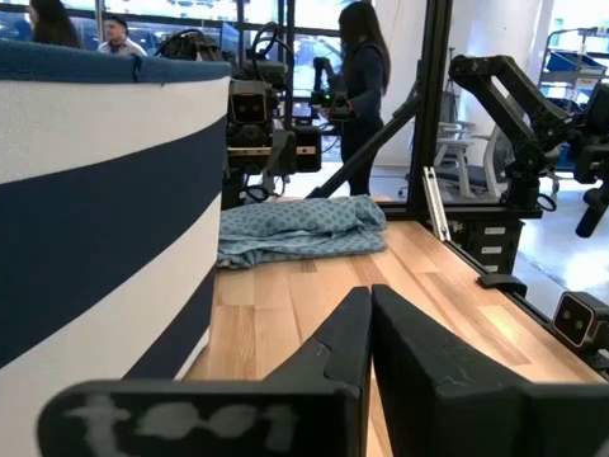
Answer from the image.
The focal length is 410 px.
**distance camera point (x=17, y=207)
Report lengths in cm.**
13.6

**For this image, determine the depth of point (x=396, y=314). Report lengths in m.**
0.085

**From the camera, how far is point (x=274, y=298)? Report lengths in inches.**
19.9

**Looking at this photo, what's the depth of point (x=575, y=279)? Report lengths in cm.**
243.6

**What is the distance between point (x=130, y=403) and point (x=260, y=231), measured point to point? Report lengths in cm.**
60.9

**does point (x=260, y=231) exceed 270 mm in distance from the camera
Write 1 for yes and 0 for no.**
1

